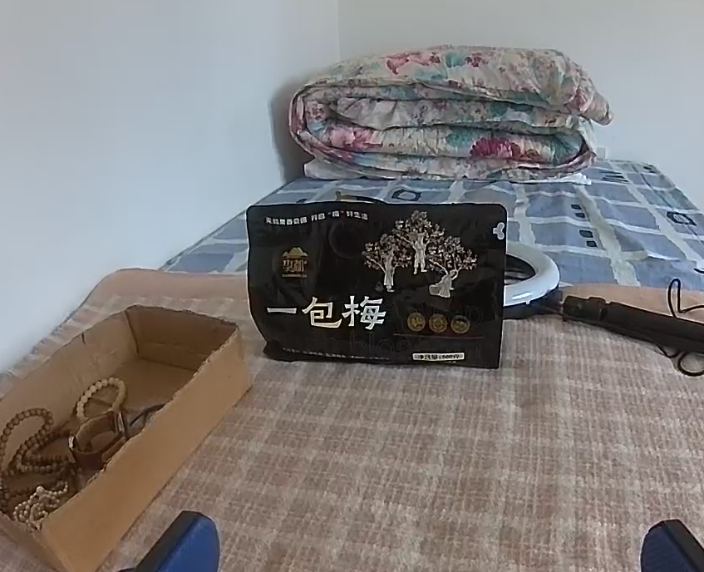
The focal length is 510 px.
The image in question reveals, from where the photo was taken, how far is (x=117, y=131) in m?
0.728

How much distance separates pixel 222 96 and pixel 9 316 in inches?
25.08

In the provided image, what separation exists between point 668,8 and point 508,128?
31.26 inches

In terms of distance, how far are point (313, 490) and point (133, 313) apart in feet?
0.940

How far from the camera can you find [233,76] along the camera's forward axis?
1024 millimetres

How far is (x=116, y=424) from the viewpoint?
0.387 m

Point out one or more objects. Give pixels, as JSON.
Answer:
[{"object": "ring light", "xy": [529, 281]}]

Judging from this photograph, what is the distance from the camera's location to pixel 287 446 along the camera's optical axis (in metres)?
0.382

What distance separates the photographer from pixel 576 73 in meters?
0.995

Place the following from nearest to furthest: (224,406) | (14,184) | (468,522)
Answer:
(468,522) < (224,406) < (14,184)

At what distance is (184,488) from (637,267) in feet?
2.132

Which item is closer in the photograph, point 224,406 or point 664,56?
point 224,406

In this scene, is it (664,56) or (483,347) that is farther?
(664,56)

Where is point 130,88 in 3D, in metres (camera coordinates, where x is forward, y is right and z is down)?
(0.738, -0.367, -0.330)

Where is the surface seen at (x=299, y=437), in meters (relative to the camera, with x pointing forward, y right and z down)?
(0.389, -0.043, 0.118)

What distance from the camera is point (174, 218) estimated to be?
35.02 inches

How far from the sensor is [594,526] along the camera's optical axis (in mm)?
273

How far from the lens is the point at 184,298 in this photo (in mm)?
652
